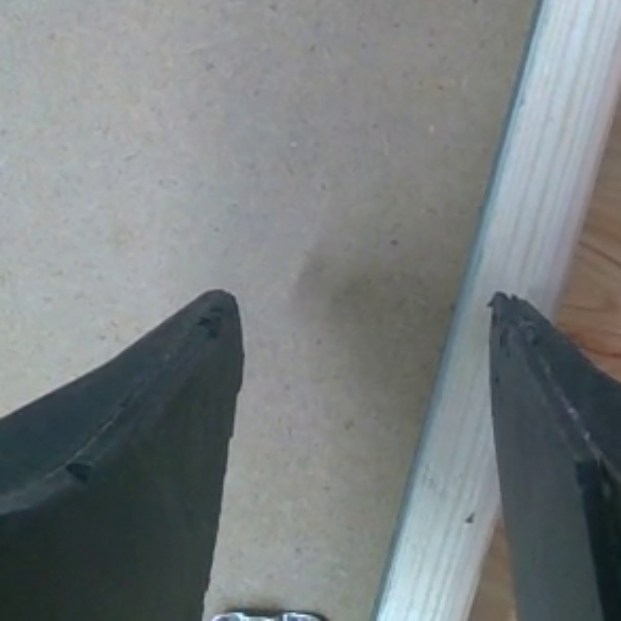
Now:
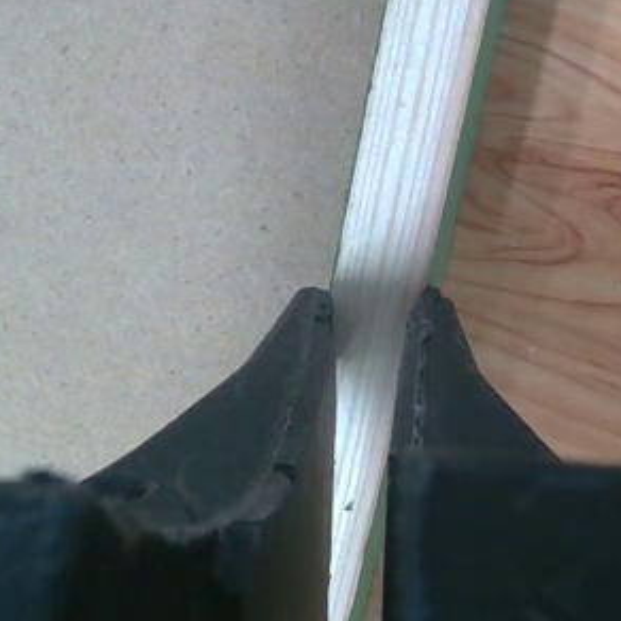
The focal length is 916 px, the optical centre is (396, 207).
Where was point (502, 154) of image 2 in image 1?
hidden
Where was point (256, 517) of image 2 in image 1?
on the gripper
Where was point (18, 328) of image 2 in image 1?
hidden
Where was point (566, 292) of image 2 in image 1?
hidden
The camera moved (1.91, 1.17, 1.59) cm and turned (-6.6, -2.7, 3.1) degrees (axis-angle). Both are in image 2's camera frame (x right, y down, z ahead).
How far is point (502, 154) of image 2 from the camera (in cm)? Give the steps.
Match in image 1: hidden, so can't triangulate
Depth ≈ 15.6 cm
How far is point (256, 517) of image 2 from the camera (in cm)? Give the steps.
Match in image 1: it moves with the camera, so can't triangulate
Depth ≈ 7.0 cm
